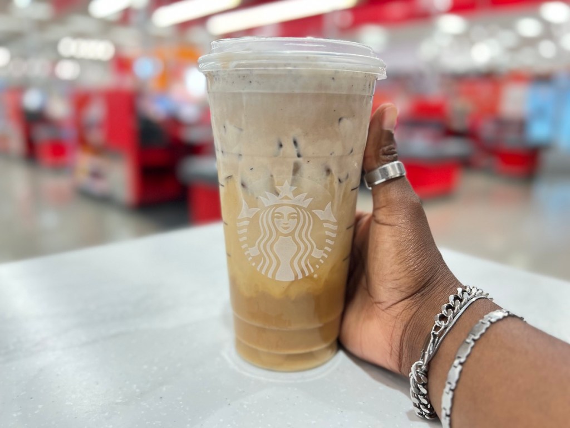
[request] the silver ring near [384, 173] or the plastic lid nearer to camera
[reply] plastic lid
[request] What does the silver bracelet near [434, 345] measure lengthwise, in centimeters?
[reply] 7.1
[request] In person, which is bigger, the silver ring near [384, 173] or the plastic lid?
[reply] plastic lid
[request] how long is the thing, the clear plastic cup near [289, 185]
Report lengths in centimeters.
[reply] 17.7
